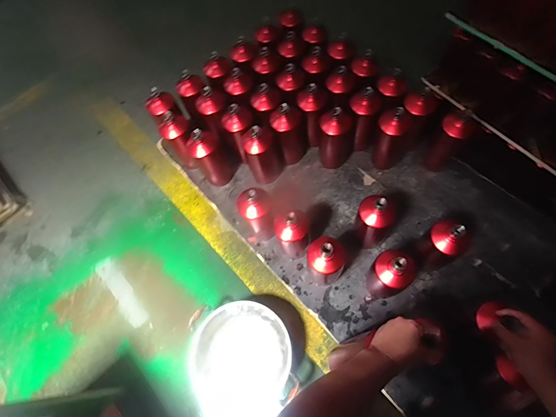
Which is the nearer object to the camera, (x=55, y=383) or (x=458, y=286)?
(x=458, y=286)

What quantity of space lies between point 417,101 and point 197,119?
1.922ft

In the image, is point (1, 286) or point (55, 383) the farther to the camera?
point (1, 286)

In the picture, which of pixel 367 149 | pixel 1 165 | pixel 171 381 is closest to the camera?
pixel 367 149

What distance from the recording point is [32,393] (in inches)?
49.40

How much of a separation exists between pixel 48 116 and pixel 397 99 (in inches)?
77.58

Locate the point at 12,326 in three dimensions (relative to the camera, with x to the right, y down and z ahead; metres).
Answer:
(-1.139, 0.509, 1.393)

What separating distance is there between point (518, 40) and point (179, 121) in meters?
0.906

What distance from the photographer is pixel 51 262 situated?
1.513m

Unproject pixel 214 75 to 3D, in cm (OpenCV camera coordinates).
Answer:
(-17.9, -37.9, 90.3)

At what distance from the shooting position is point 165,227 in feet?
5.014

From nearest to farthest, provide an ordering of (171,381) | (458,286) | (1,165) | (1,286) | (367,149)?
(458,286), (367,149), (171,381), (1,286), (1,165)

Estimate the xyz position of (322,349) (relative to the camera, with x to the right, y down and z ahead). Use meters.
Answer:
(0.179, 0.553, 1.233)

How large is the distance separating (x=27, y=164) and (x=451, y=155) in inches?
74.58

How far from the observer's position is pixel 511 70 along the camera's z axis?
2.812 ft

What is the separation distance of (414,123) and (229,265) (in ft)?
3.142

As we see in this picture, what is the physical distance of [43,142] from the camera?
1.709 metres

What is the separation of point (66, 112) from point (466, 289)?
84.89 inches

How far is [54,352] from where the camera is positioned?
4.377 feet

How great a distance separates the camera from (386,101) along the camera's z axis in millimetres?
828

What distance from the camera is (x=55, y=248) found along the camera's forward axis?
5.041 ft

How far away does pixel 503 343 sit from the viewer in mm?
521

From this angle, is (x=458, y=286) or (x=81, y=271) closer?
(x=458, y=286)
